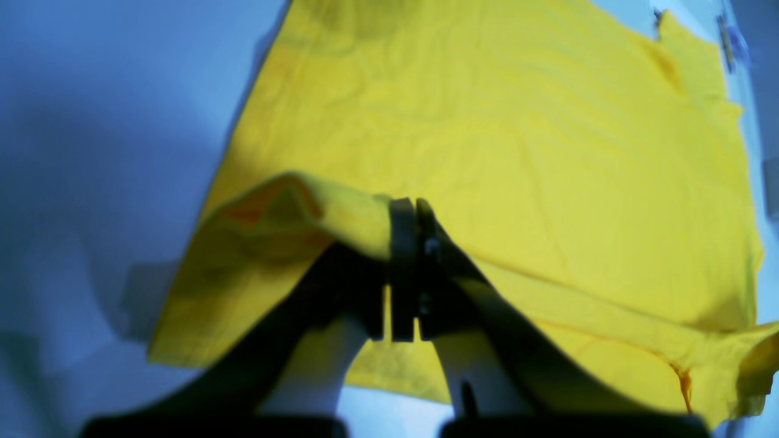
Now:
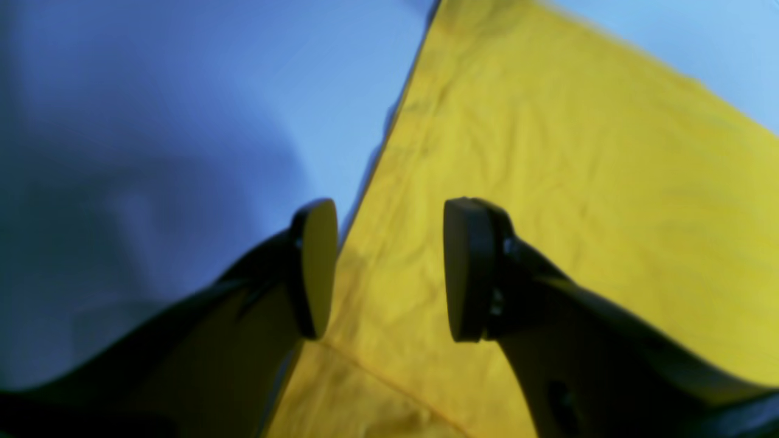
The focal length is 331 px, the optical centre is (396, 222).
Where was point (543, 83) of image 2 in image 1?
[418, 100]
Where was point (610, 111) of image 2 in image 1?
[478, 132]
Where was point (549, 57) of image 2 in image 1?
[424, 75]
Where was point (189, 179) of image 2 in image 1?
out of view
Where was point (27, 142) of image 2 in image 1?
out of view
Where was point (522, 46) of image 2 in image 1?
[398, 62]
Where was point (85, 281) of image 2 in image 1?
out of view
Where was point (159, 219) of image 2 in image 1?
out of view
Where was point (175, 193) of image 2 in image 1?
out of view
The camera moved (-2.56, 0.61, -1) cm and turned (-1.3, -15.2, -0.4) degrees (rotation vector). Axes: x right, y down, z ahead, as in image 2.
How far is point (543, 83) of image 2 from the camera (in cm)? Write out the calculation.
Match in image 1: (418, 100)
Lens distortion: small
Without the rotation = (418, 100) rotated by (1.3, 15.2, 0.4) degrees = (512, 85)
Disparity in x = 512 - 543 = -31 px
Pixels from centre = 512 - 396 = 116 px
Depth = (focal length * move right - pixels from centre * move ahead) / disparity = (331 * (-2.56) - 116 * (-1)) / (-31) = (-847.36 - (-116)) / (-31) = -731.36 / (-31) = 23.6 cm
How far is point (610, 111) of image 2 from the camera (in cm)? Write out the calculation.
Match in image 1: (478, 132)
Lens distortion: small
Without the rotation = (478, 132) rotated by (1.3, 15.2, 0.4) degrees = (582, 114)
Disparity in x = 582 - 610 = -28 px
Pixels from centre = 582 - 396 = 186 px
Depth = (focal length * move right - pixels from centre * move ahead) / disparity = (331 * (-2.56) - 186 * (-1)) / (-28) = (-847.36 - (-186)) / (-28) = -661.36 / (-28) = 23.6 cm
